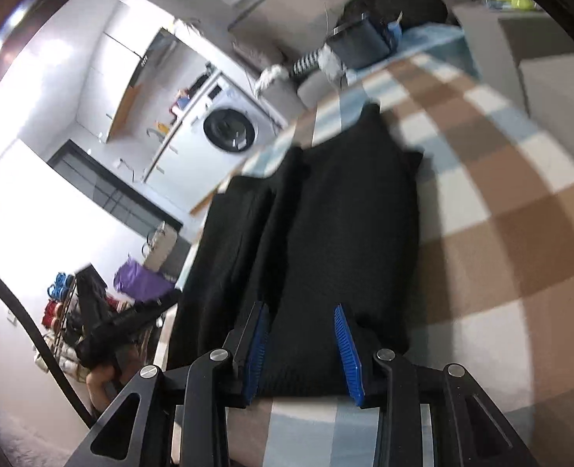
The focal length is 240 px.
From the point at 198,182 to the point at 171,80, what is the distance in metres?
1.476

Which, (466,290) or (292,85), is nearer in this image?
(466,290)

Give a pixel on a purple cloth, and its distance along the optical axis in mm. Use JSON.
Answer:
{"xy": [138, 282], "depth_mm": 1596}

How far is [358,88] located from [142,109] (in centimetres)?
347.4

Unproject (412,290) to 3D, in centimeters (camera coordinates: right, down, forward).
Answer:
(8.4, 3.8, 14.0)

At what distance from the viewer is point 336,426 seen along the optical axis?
111 mm

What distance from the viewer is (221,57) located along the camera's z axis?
1631 millimetres

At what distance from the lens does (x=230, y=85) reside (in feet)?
6.012

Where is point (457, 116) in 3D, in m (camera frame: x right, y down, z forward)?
(0.172, -0.125, 0.176)

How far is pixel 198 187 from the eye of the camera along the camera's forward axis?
3018mm

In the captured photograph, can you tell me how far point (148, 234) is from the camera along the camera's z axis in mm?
2987

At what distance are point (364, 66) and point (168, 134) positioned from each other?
94.13 inches

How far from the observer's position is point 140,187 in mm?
2987

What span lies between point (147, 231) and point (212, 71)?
2.289 meters

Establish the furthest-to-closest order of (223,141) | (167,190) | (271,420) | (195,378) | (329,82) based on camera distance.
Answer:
(167,190), (223,141), (329,82), (271,420), (195,378)

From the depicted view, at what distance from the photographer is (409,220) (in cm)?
15.4

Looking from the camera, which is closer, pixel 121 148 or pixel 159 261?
pixel 159 261

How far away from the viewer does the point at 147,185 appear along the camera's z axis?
3.077 m
